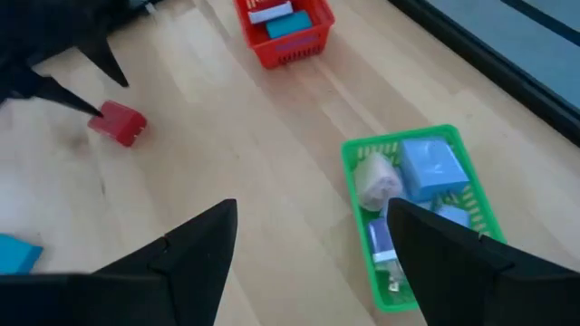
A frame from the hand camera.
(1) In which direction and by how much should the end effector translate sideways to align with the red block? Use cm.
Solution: 22.7 to the left
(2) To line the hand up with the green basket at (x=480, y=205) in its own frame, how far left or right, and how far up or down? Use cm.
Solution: 15.7 to the right, 7.0 down
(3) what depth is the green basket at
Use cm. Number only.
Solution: 25.5
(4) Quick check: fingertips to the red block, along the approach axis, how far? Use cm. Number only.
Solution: 27.3
